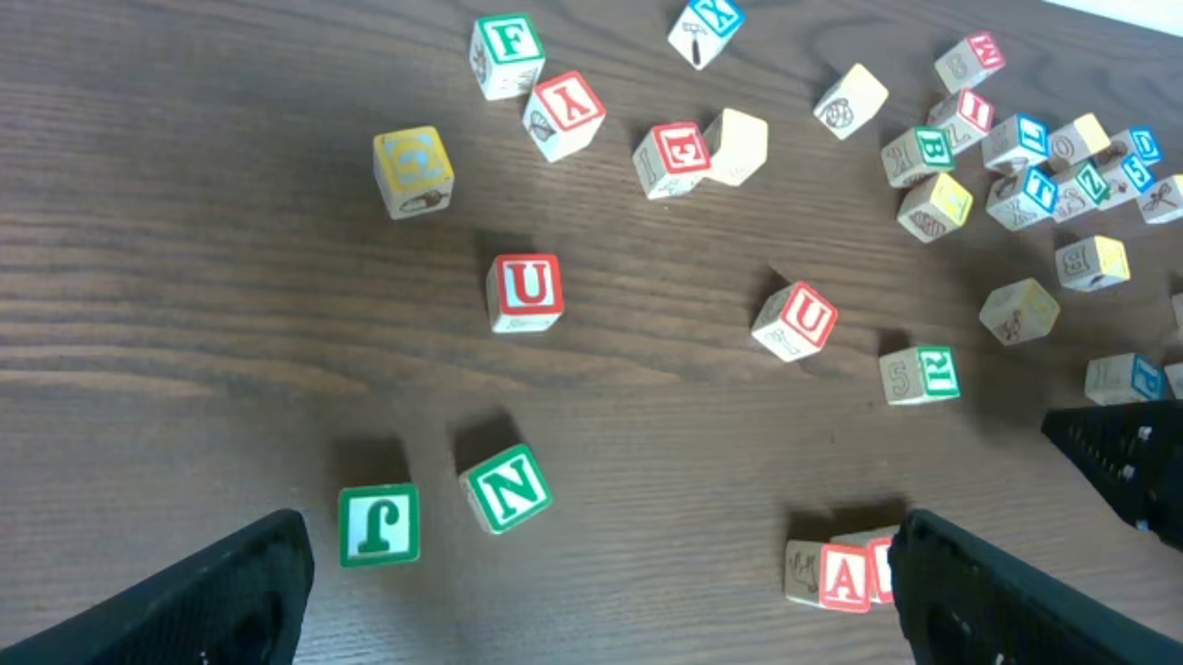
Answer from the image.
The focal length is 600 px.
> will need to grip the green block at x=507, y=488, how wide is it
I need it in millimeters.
Approximately 32 mm.
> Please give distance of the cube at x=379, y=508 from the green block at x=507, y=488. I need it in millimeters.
It's about 52 mm.
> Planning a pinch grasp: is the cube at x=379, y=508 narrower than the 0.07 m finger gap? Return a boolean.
true
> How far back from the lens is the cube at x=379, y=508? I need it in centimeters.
Approximately 23.8 cm.
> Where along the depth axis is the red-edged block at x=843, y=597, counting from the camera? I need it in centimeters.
Close to 29.5 cm.
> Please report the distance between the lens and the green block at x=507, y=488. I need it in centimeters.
It's 25.7 cm away.
